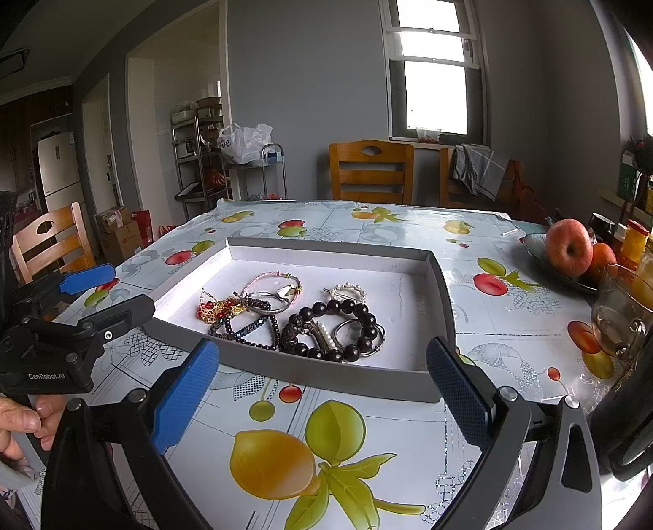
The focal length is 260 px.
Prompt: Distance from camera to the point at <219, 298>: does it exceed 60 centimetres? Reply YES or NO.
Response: NO

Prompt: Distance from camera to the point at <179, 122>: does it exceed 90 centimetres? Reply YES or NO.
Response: YES

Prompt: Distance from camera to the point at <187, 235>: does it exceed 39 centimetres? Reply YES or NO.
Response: YES

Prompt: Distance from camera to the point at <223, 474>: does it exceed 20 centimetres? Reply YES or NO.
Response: NO

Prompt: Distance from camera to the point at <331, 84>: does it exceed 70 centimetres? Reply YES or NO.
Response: YES

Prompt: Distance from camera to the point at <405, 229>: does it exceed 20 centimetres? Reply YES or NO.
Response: YES

